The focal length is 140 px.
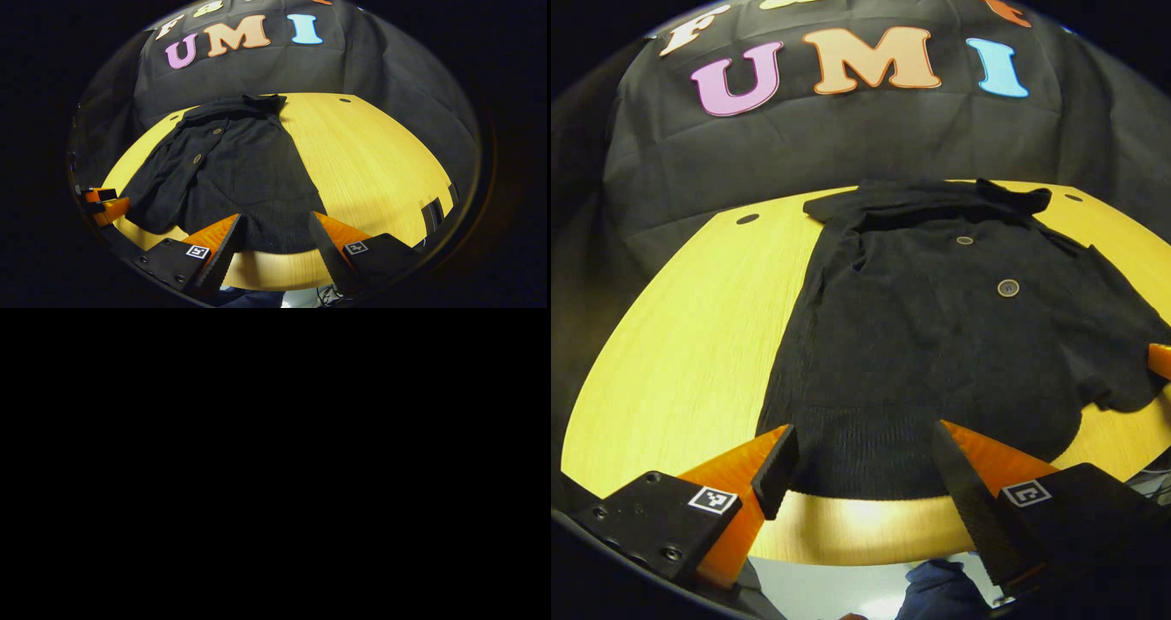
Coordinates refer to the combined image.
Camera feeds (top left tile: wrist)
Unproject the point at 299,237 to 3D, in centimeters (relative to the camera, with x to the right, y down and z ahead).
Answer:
(3.2, 8.5, 13.1)

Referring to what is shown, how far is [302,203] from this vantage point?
0.162m

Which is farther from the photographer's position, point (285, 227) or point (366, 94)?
point (366, 94)

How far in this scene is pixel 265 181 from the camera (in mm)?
196

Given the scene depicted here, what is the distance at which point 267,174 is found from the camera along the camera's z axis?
20.5 centimetres

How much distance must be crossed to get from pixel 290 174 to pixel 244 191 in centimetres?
7.2

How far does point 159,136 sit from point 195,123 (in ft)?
0.650

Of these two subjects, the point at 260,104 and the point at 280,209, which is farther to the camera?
the point at 260,104

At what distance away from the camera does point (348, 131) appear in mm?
268

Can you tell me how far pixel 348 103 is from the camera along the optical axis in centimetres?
41.2

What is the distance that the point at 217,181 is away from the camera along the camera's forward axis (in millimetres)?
201

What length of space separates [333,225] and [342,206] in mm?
54

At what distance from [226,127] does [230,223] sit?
0.853 feet

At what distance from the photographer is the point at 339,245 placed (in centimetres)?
7.7

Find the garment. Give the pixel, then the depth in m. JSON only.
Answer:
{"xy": [239, 171], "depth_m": 0.212}

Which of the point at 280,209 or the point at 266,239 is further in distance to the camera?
the point at 280,209

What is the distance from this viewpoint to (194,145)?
0.268 metres

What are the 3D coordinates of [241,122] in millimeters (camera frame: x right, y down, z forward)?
(-68, -121, 319)
